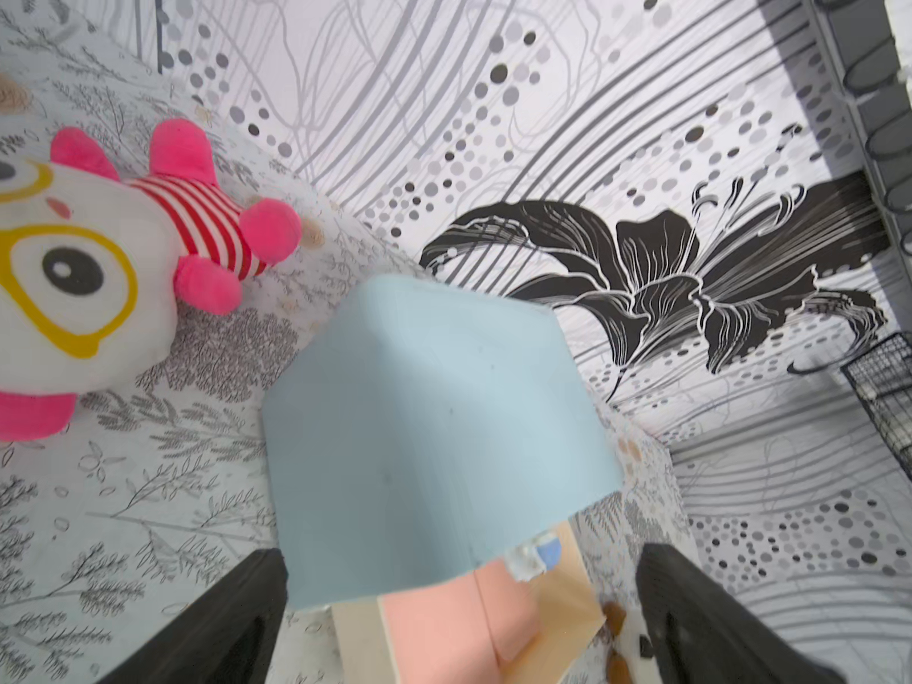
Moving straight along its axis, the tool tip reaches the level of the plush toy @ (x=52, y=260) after 11.0 cm.
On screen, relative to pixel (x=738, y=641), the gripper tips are higher.
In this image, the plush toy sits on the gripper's left.
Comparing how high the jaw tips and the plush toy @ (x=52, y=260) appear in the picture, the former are lower.
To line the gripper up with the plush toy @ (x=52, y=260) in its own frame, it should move 18.3 cm to the left and 4.1 cm up.
